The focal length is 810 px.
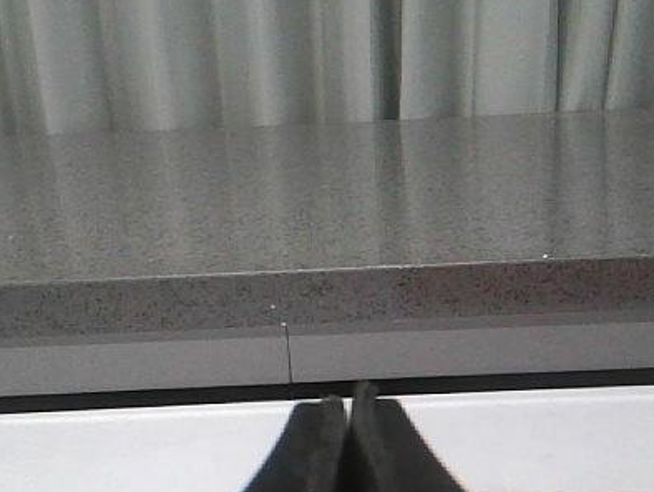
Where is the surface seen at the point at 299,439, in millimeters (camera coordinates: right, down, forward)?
(-4, 26, 108)

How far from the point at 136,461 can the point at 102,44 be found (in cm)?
78.3

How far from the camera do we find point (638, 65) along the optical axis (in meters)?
1.10

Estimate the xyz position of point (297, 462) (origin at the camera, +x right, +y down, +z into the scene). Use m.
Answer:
(-0.004, 0.027, 0.100)

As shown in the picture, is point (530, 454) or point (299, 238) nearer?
point (530, 454)

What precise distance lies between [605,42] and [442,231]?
2.028ft

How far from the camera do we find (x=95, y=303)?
0.55m

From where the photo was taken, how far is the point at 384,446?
103 millimetres

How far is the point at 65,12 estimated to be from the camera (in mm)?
1114

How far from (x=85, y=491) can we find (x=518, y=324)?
0.977 ft

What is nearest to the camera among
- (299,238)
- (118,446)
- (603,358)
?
(118,446)

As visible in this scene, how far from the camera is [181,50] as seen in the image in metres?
1.12

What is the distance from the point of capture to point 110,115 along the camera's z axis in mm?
1179

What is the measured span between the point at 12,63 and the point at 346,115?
0.47 meters

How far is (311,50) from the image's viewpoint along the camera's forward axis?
1.12 metres

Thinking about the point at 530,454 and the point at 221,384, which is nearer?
the point at 530,454

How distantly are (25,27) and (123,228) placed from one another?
584mm

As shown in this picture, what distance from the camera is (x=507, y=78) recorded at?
1102 millimetres

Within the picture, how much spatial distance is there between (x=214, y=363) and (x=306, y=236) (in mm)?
118

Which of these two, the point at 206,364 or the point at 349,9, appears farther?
the point at 349,9

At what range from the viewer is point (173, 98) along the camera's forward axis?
1.13 meters

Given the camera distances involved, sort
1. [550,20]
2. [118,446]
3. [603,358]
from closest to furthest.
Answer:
[118,446] < [603,358] < [550,20]

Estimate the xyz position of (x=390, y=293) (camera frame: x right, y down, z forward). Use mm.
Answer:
(43, 32, 544)
